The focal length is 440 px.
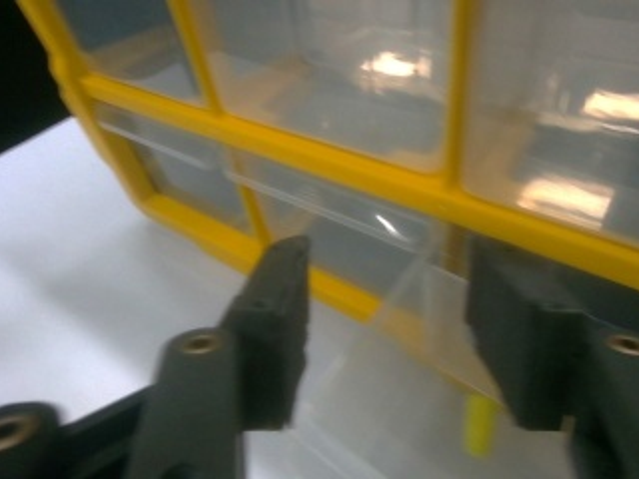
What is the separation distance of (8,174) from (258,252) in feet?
1.023

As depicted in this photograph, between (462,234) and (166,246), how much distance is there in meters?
0.246

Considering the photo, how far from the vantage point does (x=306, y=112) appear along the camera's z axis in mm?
180

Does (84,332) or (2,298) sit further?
(2,298)

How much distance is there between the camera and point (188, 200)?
1.041 ft

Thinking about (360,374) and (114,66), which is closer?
(360,374)

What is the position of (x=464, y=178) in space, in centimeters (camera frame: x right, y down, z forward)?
(5.0, -2.1, 14.6)

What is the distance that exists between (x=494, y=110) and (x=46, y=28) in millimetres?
257

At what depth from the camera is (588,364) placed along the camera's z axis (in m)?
0.064

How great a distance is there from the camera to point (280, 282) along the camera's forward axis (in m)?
0.083

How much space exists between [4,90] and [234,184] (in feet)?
1.160

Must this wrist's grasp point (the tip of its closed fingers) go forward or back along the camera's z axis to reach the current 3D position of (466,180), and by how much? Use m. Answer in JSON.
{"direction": "forward", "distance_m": 0.035}

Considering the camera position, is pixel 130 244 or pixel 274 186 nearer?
pixel 274 186

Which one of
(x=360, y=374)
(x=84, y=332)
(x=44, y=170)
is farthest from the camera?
(x=44, y=170)

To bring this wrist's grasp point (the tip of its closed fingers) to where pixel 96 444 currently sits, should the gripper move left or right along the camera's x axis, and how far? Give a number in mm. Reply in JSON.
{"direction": "left", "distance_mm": 49}

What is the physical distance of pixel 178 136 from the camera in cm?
24.1

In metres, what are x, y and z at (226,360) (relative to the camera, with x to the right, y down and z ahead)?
(-0.014, 0.018, 0.066)

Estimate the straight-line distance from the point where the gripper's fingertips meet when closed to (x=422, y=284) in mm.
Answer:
54

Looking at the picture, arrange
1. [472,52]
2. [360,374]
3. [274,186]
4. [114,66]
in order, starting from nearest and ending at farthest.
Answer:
[472,52], [360,374], [274,186], [114,66]

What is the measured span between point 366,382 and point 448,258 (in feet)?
0.182

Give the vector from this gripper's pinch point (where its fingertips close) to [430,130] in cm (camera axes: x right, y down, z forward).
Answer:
(2.1, -4.4, 3.6)

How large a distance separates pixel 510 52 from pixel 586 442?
9.5 centimetres

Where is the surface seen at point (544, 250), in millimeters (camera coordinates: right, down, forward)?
(72, 4, 135)

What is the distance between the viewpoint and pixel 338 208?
0.620 ft

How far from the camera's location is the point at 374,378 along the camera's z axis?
0.166 meters

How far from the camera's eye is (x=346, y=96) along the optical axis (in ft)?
0.531

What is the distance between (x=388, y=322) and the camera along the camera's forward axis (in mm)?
146
